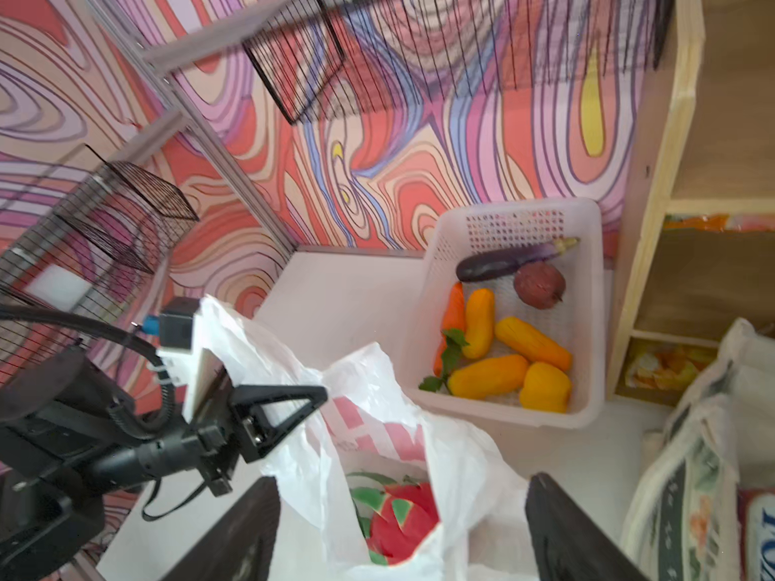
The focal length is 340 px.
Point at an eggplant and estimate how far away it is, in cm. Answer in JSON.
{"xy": [493, 264], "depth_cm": 60.3}
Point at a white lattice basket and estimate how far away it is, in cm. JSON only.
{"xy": [477, 229], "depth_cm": 63.6}
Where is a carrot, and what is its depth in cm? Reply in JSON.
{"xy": [453, 312], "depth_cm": 55.3}
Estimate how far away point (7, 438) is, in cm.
23.0
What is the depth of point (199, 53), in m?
0.567
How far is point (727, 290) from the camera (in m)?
0.311
